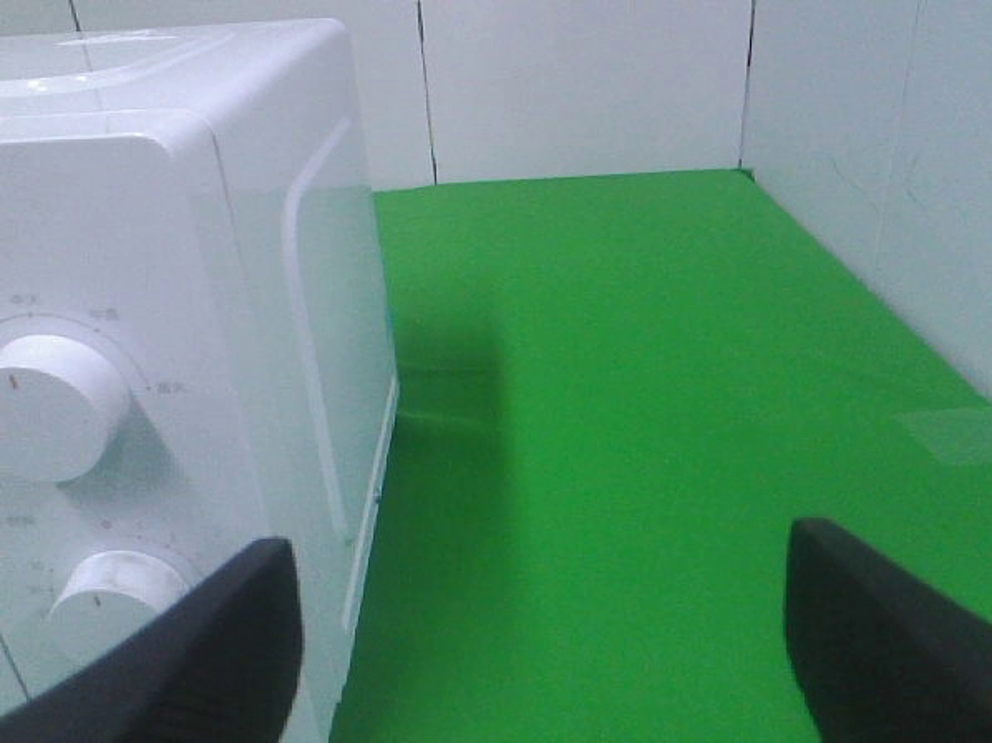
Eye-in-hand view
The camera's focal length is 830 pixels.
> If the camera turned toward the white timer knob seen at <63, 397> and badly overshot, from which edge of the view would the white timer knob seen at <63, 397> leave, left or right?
Right.
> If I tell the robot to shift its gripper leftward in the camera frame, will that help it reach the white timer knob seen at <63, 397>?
Yes.
